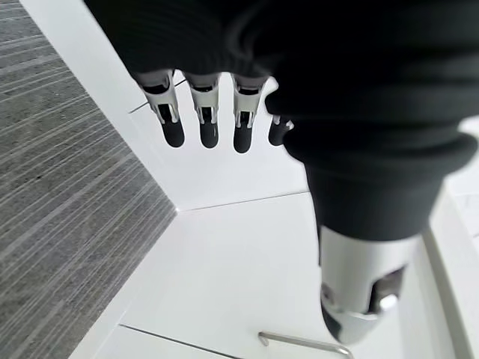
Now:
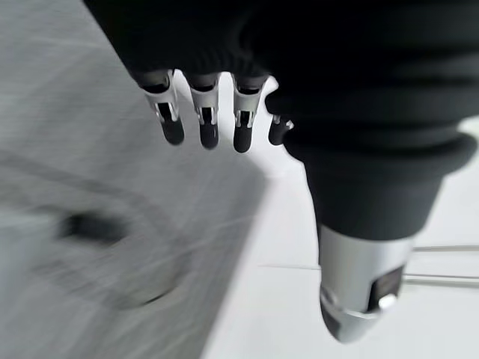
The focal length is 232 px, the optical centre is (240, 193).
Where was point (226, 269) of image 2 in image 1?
[70, 330]
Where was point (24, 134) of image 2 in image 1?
out of view
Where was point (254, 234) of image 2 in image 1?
[129, 282]
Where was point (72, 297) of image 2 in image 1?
out of view
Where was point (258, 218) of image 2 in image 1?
[141, 261]
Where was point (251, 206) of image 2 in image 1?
[135, 244]
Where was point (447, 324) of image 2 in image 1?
out of view
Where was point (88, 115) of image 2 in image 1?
out of view
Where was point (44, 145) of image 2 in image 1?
out of view
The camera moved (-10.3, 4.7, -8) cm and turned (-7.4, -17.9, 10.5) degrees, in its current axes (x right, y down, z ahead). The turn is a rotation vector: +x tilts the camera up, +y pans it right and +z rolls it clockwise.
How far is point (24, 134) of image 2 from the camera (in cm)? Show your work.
In image 1: out of view, so can't triangulate
Depth by eye ≈ 54.6 cm
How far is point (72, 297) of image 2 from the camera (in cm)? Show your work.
In image 1: out of view, so can't triangulate
Depth by eye ≈ 53.3 cm
